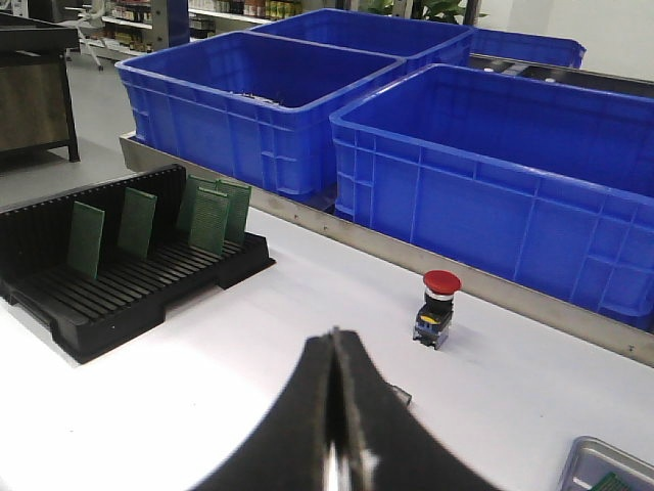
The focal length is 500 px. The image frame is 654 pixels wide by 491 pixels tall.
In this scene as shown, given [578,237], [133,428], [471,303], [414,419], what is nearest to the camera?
[414,419]

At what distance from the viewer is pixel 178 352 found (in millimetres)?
501

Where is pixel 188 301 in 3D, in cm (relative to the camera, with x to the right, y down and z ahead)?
(-15.5, 7.7, 57.8)

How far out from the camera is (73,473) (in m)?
0.38

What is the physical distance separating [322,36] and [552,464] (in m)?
1.18

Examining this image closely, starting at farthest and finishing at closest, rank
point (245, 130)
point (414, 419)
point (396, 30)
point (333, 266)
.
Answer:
point (396, 30), point (245, 130), point (333, 266), point (414, 419)

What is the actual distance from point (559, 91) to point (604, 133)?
9.0cm

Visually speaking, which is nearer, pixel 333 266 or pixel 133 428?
pixel 133 428

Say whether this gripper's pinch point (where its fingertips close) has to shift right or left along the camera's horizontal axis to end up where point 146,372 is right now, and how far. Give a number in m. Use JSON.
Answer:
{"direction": "left", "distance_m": 0.169}

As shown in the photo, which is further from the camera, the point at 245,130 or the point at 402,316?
the point at 245,130

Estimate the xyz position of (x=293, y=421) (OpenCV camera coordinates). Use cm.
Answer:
(-0.5, 2.9, 7.8)

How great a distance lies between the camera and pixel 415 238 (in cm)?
67.2

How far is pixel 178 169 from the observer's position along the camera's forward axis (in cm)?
69.6

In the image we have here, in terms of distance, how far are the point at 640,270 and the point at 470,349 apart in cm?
18.7

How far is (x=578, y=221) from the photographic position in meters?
0.53

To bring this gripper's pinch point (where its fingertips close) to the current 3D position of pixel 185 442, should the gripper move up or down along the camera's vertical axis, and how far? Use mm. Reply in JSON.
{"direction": "down", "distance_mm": 135}

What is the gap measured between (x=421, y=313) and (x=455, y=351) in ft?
0.19

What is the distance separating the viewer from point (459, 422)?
0.45 m

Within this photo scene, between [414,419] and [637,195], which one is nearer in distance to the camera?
[414,419]

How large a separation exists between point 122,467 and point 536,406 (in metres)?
0.36

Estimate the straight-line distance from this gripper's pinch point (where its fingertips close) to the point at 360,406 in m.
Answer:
0.04

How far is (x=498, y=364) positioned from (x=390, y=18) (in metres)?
0.96

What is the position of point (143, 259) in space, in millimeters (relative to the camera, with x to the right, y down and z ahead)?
(-213, 30, 598)

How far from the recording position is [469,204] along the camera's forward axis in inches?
23.51

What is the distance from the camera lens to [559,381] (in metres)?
0.51

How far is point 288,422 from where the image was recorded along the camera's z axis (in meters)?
0.08

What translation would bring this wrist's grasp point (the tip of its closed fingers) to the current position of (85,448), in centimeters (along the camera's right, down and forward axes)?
(-18.9, 13.5, 27.9)
